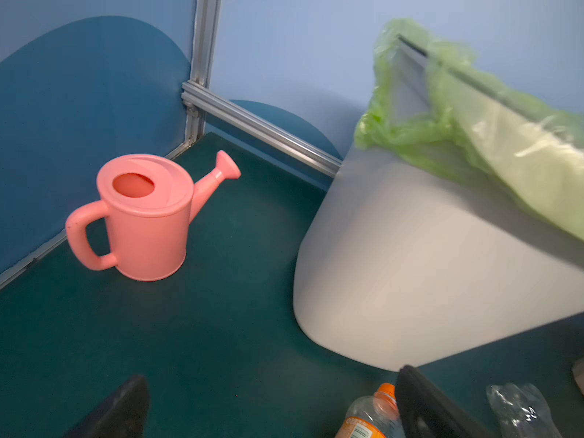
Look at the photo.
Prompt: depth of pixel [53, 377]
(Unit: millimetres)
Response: 196

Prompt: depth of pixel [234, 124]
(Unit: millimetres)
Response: 530

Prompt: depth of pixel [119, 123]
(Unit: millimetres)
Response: 368

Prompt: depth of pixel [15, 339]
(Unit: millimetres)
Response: 201

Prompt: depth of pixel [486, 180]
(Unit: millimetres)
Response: 156

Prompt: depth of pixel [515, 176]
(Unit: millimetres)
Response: 134

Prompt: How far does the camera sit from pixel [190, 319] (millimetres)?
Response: 282

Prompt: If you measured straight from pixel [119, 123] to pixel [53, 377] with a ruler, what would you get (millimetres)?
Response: 328

